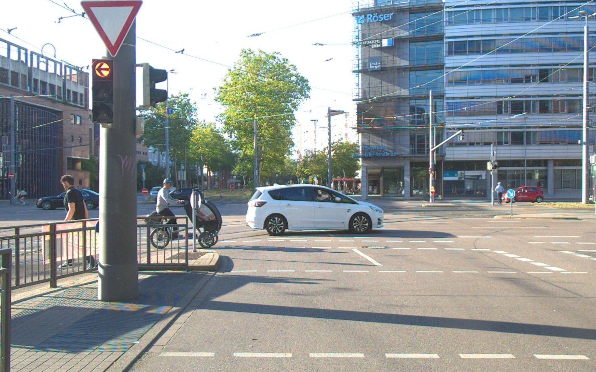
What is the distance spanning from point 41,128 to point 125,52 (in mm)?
73694

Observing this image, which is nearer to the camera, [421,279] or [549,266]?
[421,279]

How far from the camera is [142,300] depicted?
737cm

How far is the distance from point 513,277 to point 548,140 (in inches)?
2160

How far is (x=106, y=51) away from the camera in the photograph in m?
7.30

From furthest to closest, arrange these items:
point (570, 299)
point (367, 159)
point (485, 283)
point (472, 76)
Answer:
point (367, 159)
point (472, 76)
point (485, 283)
point (570, 299)

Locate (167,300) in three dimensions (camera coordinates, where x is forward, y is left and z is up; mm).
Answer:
(7326, 1761, -1484)

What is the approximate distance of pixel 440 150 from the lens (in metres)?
63.0

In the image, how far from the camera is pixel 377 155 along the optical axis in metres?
62.9

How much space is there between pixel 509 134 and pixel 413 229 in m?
44.7

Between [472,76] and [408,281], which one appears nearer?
[408,281]

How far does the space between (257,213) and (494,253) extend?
312 inches

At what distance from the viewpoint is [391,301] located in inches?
292

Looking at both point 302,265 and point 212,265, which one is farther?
point 302,265

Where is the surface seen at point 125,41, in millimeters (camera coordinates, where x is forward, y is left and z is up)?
(7348, 2337, 1870)

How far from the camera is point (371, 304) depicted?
23.7ft

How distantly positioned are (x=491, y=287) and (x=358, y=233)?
9.79m

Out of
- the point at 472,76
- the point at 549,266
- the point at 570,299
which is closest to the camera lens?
the point at 570,299

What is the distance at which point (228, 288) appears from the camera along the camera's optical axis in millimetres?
8375

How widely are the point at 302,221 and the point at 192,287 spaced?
9.77m

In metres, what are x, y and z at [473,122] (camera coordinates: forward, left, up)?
(59.62, -19.57, 6.77)

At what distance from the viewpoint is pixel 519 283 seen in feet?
29.0

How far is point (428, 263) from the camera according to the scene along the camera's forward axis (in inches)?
440
